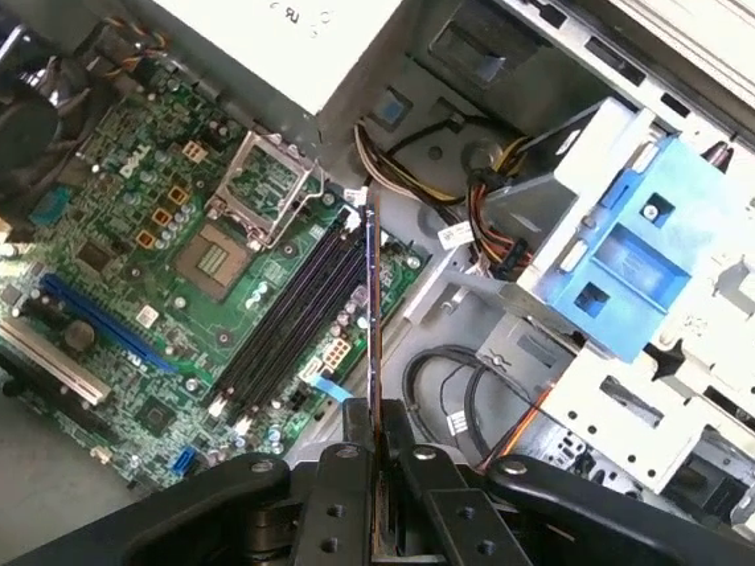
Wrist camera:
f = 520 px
Q: To put the green motherboard at (173, 335) dead centre, is aiming the camera a bit more to the right the correct fix?
A: no
Q: Is the left half of the image free of the part of the green motherboard at (173, 335)?
A: no
